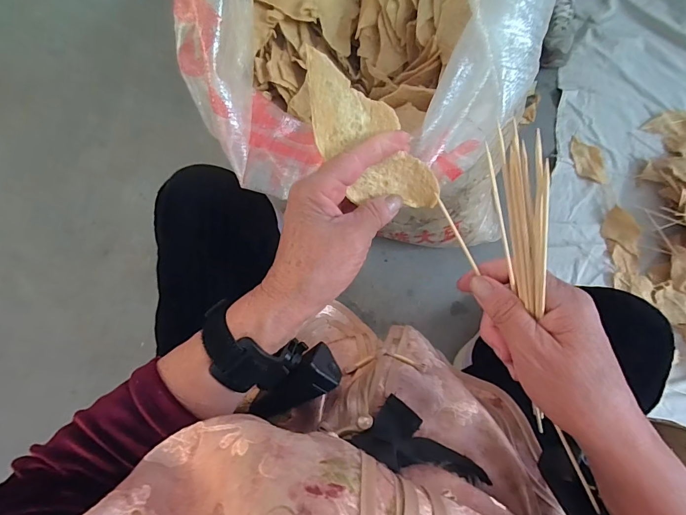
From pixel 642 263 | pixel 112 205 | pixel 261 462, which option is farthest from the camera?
pixel 112 205

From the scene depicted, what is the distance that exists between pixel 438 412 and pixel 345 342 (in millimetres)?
106

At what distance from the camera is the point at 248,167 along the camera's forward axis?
374mm

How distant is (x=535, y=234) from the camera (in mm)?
198

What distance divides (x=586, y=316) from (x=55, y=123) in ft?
3.799

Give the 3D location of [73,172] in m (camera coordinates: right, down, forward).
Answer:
(-0.635, -0.199, 0.897)

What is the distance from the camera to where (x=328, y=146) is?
0.889 ft

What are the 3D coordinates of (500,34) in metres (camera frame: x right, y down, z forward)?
(0.134, -0.190, 0.325)

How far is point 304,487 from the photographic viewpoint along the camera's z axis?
15.6 centimetres

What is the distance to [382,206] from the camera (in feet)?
0.882

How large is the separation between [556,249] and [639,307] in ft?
1.617

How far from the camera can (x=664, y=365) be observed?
36.3 centimetres

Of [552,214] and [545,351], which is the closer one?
[545,351]

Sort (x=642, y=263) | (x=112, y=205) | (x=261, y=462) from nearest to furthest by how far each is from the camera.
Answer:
(x=261, y=462)
(x=642, y=263)
(x=112, y=205)

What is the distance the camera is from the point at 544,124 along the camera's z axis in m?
0.892

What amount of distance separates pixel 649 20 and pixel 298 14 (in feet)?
3.354

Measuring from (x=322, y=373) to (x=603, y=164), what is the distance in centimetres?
90.9

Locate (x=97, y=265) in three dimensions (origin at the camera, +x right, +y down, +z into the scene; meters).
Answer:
(-0.554, 0.019, 0.858)

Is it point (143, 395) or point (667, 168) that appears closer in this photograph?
point (143, 395)

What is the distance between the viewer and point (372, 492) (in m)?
0.164

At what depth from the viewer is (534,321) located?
23.1 centimetres

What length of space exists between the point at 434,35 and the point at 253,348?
1.248 feet

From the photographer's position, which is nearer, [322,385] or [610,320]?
[322,385]
